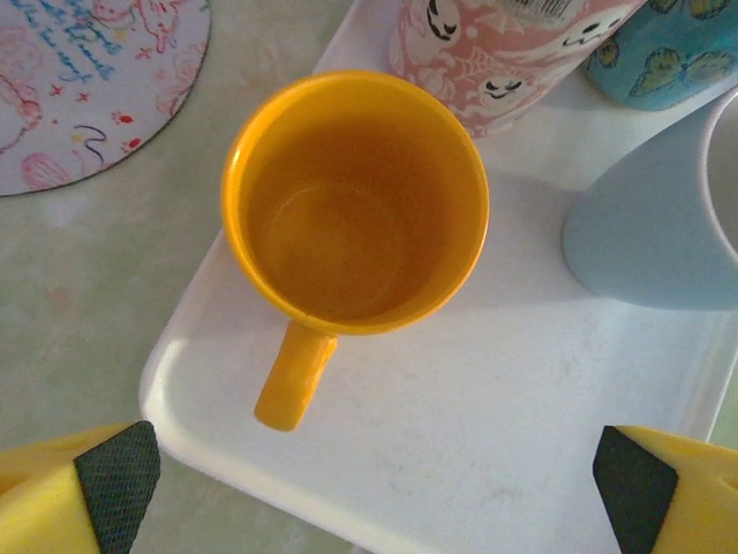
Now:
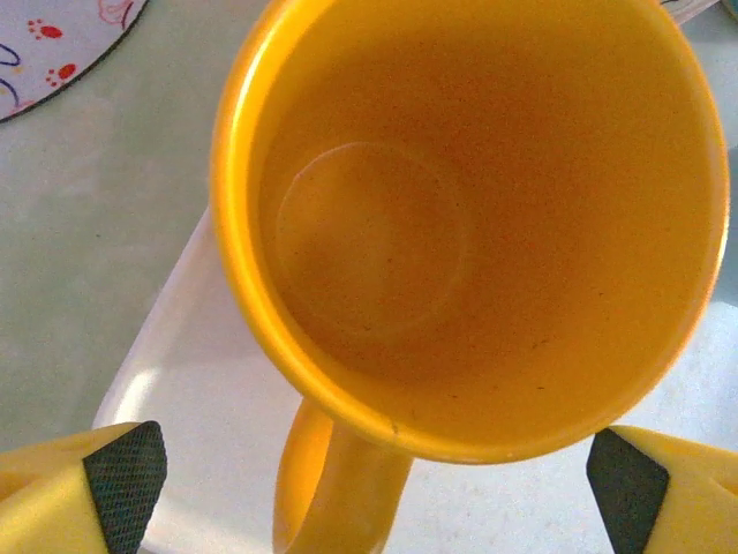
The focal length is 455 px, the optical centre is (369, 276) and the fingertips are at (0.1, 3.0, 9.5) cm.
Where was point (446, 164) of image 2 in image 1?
[381, 194]
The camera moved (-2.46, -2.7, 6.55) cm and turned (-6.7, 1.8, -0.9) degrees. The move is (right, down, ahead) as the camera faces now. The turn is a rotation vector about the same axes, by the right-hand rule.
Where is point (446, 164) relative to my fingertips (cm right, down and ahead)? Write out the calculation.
Same point in image 1: (381, 194)
Lens distortion: small
Corrected for the turn = (381, 194) rotated by (6.7, -1.8, 0.9) degrees = (369, 138)
Disparity in x = 369 - 446 = -77 px
Pixels from centre = 369 - 369 = 0 px
Depth = (focal length * move right - pixels from centre * move ahead) / disparity = (455 * (-2.46) - 0 * 6.55) / (-77) = (-1119.3 - 0) / (-77) = -1119.3 / (-77) = 14.5 cm
Right of the camera = (x - centre x) * depth / focal length = (446 - 369) * 14.5 / 455 = 2.5 cm
Down from the camera = (y - centre y) * depth / focal length = (164 - 276) * 14.5 / 455 = -3.6 cm
From the fingertips = (right, down, depth) - fingertips = (2.5, -3.6, 14.5) - (0.1, 3.0, 9.5) = (2.4, -6.6, 5.0) cm
If I closed now, would that point be between the fingertips? no
